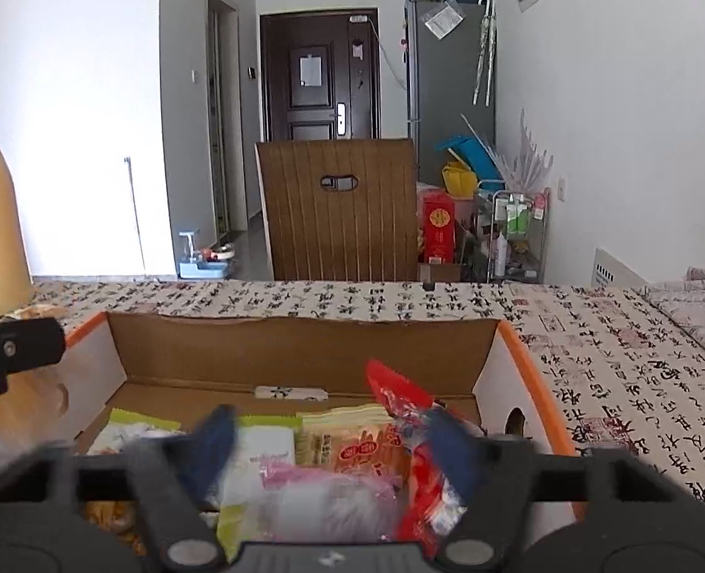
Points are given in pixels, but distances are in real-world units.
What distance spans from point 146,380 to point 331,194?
813 mm

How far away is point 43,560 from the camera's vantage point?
1.73 inches

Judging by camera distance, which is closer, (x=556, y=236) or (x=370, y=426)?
(x=370, y=426)

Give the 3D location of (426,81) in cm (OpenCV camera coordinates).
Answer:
(46.9, -127.6, 271.8)

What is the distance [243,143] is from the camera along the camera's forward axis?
3.900m

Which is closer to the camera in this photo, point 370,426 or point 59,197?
point 370,426

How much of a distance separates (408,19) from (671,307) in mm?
2695

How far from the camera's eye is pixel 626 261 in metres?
1.201

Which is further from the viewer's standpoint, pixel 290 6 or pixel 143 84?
pixel 290 6

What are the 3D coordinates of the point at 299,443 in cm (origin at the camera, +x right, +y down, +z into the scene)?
(-3.5, 10.5, 30.3)

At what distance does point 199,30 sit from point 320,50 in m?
1.668

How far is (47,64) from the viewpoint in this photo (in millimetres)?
2274

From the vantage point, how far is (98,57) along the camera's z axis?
7.457 feet

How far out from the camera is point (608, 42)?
1165mm

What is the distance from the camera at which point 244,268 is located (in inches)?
121.54

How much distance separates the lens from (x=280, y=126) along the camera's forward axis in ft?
14.763

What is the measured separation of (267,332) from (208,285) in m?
0.298
